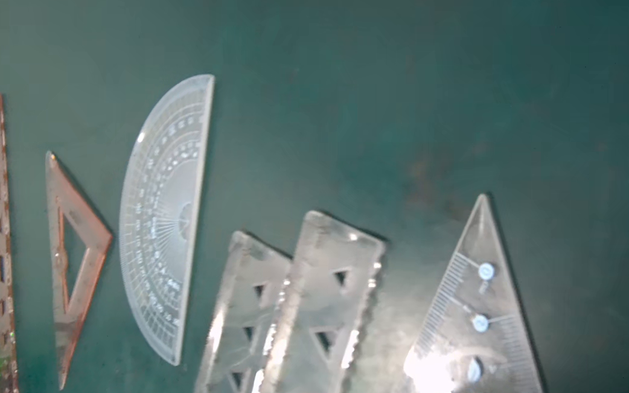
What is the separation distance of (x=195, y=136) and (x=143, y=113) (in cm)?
4.3

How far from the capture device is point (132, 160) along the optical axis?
211 mm

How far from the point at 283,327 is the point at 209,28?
116mm

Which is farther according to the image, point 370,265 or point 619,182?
point 370,265

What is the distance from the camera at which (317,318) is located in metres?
0.127

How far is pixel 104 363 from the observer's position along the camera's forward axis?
20.9cm

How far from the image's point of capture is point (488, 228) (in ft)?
0.310

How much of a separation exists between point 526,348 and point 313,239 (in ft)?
0.233

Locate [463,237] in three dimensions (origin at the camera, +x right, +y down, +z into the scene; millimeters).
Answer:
(39, 10, 98)

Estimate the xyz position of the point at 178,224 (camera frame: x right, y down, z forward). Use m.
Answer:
(-0.053, 0.012, 0.182)

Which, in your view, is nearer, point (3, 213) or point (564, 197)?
point (564, 197)

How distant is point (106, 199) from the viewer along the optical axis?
22.4 centimetres

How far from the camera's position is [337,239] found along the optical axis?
125 millimetres

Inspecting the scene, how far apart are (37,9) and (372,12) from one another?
26.0cm

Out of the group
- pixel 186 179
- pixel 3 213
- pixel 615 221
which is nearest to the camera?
pixel 615 221

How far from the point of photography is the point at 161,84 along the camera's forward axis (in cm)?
20.3

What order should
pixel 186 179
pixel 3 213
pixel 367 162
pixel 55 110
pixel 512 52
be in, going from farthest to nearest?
pixel 3 213 → pixel 55 110 → pixel 186 179 → pixel 367 162 → pixel 512 52

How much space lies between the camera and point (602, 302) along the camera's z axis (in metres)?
0.075

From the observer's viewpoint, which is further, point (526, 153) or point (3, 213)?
point (3, 213)

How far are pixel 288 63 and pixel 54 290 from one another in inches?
7.46

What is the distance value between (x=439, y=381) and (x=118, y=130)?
0.621 ft

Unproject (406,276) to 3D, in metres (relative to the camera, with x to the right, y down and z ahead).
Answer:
(0.026, 0.021, 0.108)

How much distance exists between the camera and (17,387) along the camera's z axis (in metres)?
0.274
